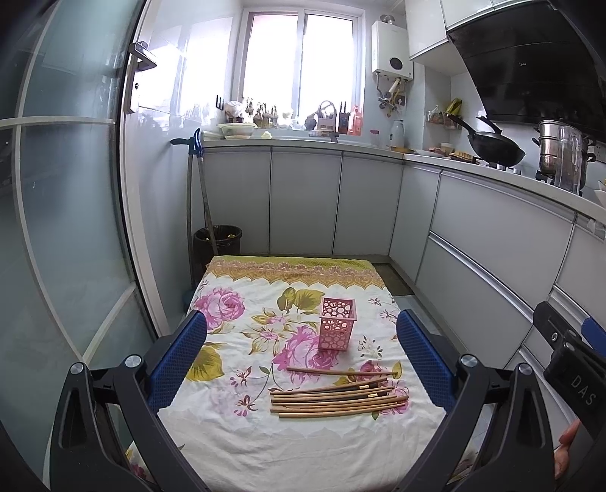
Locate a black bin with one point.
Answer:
[221, 242]

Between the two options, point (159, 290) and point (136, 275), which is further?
point (159, 290)

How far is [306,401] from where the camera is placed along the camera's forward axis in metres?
0.36

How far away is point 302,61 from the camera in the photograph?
1.54m

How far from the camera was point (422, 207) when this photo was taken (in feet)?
3.71

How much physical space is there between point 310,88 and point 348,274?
167.1cm

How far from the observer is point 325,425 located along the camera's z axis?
12.43 inches

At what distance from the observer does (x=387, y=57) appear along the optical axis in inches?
51.09

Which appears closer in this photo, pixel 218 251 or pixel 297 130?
pixel 218 251

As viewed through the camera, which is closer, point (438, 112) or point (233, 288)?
point (233, 288)

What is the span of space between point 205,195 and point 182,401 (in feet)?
2.48

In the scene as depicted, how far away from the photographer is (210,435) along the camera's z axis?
0.27 m

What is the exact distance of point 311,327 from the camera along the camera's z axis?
567mm

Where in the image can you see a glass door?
[68, 227]

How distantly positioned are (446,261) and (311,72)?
179.8cm

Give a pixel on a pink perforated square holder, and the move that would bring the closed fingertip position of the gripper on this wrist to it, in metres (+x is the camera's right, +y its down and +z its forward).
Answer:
[337,328], offset (0.073, 0.136, 0.337)

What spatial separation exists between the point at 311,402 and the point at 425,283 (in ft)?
3.18

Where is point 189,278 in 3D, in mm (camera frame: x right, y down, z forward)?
(-570, 156, 1075)

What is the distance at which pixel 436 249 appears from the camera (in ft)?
3.29

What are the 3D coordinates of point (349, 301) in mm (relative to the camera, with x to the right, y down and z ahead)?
(107, 122, 517)

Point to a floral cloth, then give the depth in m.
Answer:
(246,314), 0.586 m
